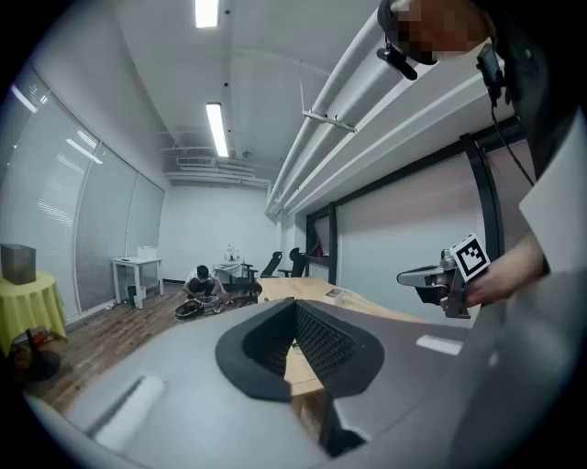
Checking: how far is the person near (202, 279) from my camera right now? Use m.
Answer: 2.15
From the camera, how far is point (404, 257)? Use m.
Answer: 0.97
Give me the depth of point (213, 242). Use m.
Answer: 3.27
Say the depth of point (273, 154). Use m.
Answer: 3.16
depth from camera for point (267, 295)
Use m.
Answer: 1.04
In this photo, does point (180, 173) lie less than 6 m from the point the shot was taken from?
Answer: yep
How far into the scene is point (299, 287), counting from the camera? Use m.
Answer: 1.30
